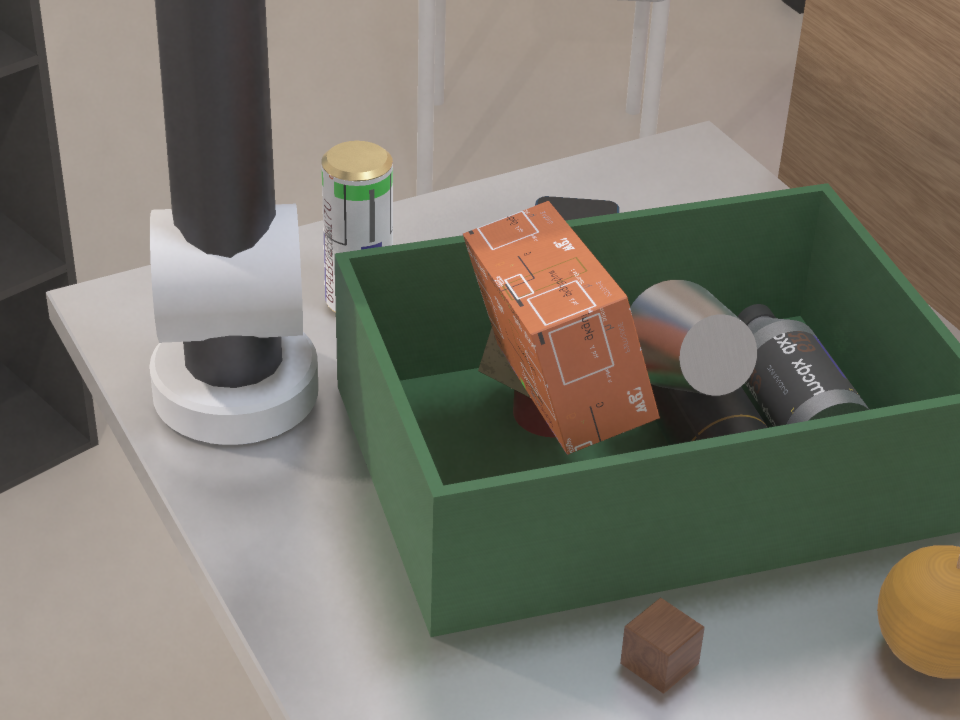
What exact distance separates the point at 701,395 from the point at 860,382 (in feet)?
0.534

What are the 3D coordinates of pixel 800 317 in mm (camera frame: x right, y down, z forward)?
(252, -33, 1400)

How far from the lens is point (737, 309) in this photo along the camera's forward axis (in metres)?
1.378

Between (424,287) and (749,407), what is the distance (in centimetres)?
24.7

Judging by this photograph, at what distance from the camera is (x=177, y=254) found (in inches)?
46.96

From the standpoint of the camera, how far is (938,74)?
149.4 cm

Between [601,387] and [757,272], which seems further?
[757,272]

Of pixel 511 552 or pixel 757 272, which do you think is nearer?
pixel 511 552

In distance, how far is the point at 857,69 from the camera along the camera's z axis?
1589 millimetres

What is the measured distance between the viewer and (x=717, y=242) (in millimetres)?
1331

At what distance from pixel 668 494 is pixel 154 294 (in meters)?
0.369

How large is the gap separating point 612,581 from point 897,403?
0.885 ft

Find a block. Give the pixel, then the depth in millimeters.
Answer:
(662, 645), 1078 millimeters

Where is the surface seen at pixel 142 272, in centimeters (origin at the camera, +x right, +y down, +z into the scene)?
(-27.0, -7.0, 142.5)

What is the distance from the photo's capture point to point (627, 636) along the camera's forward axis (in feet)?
3.588

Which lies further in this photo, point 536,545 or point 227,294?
point 227,294

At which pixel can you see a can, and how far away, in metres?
(355, 203), 1.315 metres

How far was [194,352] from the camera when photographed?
1.250m

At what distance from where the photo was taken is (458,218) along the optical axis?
1501mm
